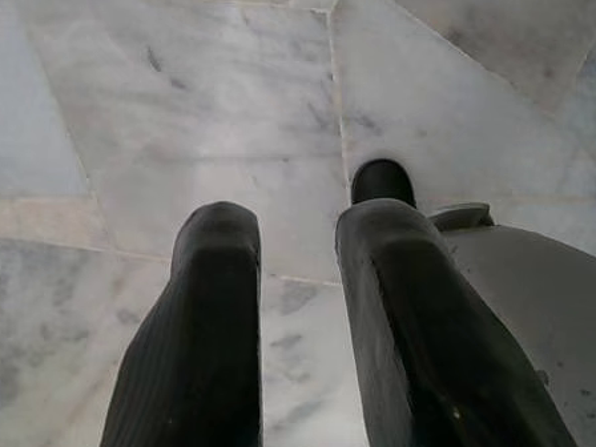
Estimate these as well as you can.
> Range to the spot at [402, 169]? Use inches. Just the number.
24.5
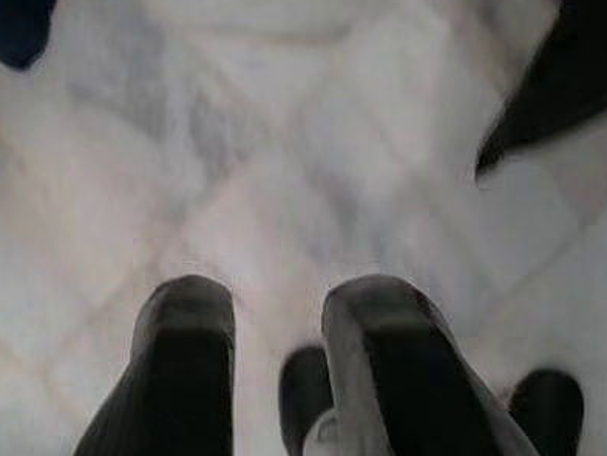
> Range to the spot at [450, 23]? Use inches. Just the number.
26.2
